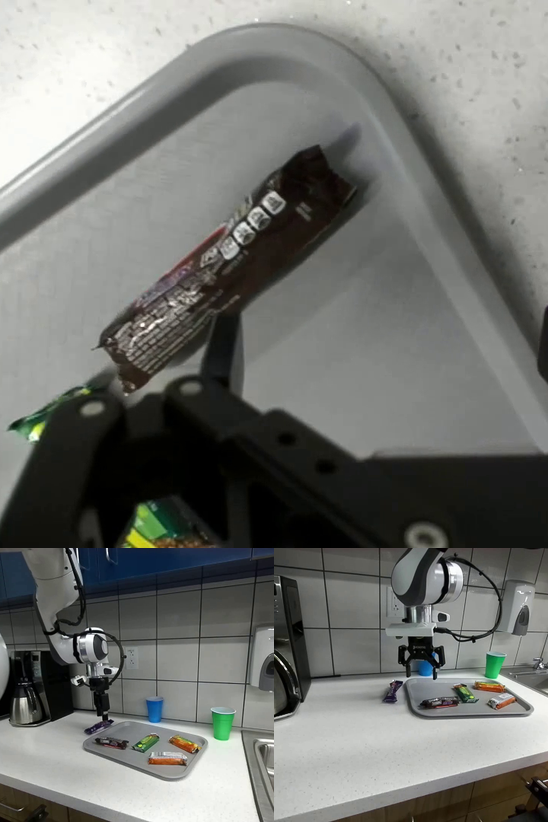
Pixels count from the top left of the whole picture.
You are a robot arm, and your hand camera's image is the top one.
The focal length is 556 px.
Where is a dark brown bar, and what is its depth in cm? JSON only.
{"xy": [245, 258], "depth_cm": 22.0}
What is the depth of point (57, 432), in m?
0.100
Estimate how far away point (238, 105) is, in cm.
23.1
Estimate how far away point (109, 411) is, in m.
0.106
